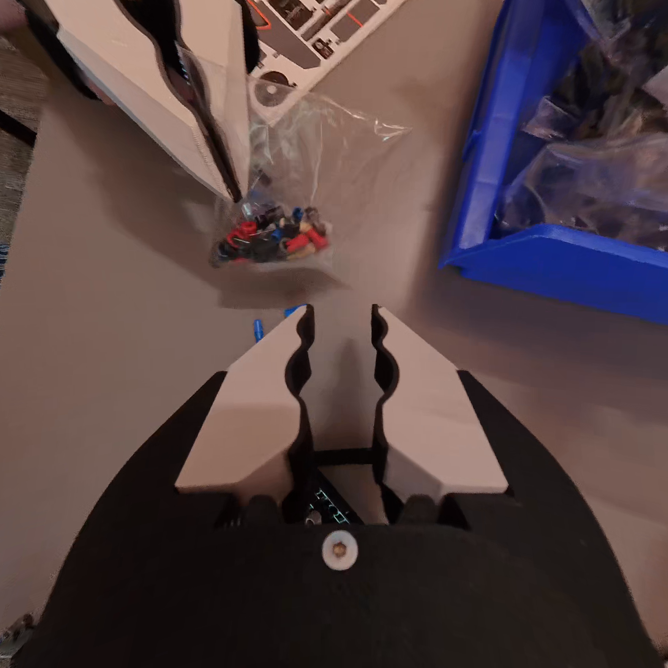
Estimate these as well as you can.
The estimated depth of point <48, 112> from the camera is 8.8 in.
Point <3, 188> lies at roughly 42.8 in from the camera.
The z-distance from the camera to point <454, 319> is 7.5 in.
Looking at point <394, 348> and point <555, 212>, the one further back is point <555, 212>.
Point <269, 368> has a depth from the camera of 3.7 in.
